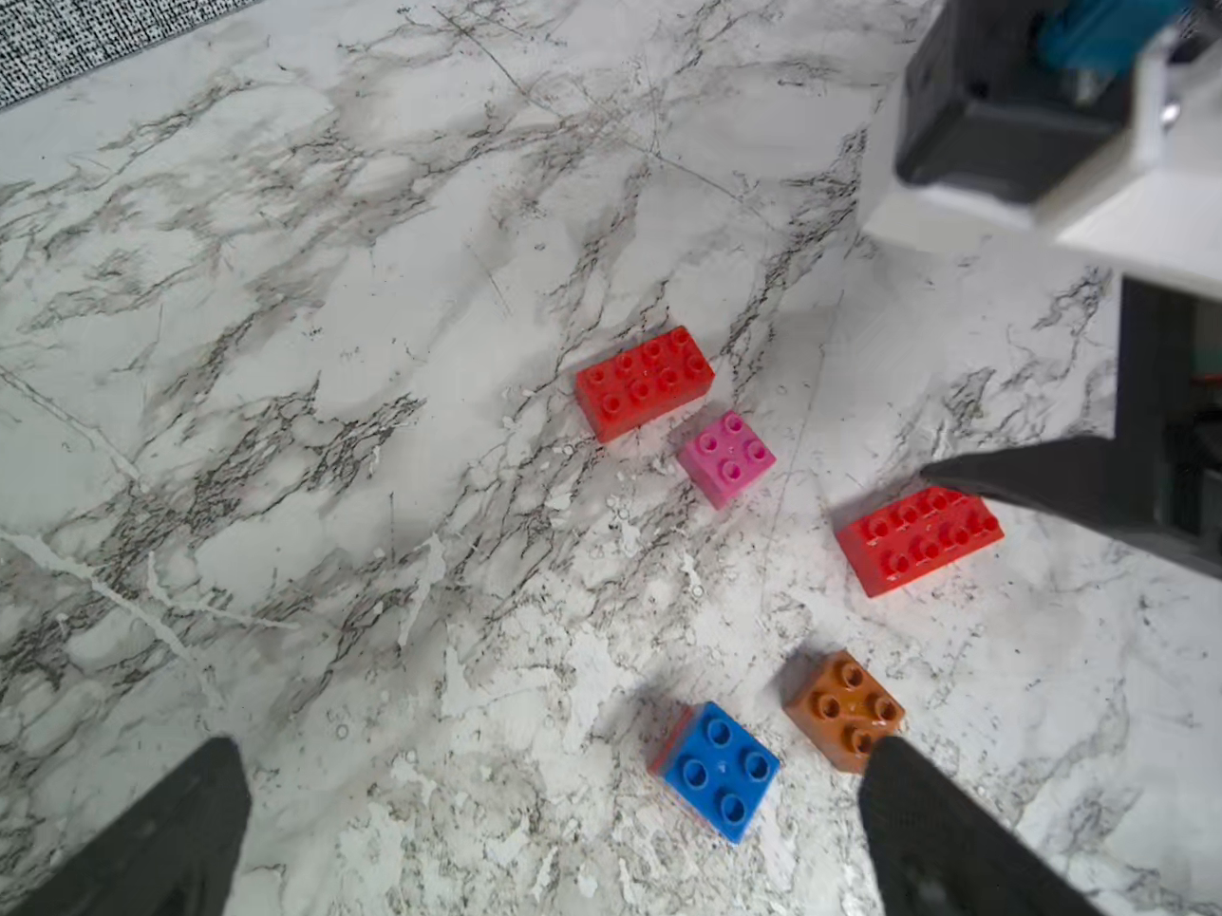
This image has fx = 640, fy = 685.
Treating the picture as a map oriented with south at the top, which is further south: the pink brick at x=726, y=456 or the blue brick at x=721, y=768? The pink brick.
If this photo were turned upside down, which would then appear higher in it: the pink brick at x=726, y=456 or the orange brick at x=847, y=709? The orange brick.
